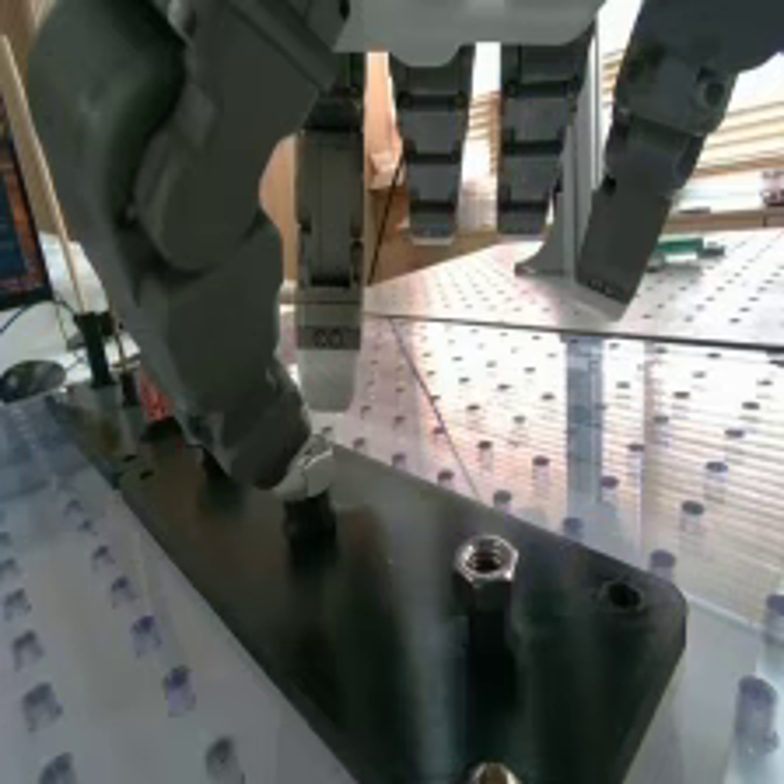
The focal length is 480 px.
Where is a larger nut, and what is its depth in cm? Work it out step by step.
Location: (484, 568)
Opposite edges: (456, 574), (512, 574)
Size in pixels = 512 − 456 = 56 px
True size ≈ 1.1 cm
Depth = focal length × true size / size in pixels = 480 × 1.1 / 56 = 9.4 cm
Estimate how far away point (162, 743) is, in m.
0.10
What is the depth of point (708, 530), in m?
0.13
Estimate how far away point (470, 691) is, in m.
0.09
